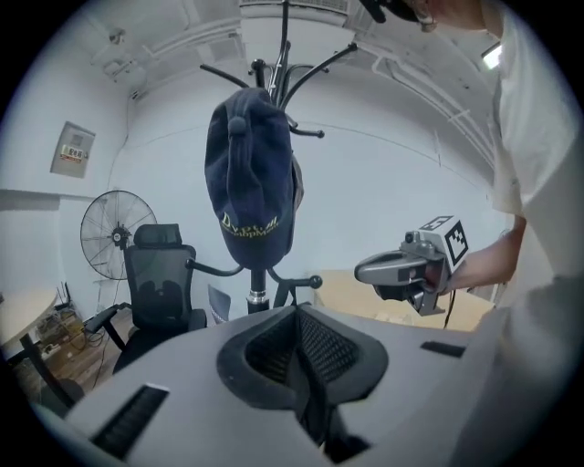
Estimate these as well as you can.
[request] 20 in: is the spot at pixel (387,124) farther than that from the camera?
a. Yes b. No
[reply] a.
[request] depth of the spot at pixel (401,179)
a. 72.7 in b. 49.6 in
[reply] b.
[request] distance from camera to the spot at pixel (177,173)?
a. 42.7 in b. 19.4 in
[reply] a.
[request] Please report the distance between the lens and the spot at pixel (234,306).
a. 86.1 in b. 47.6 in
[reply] b.
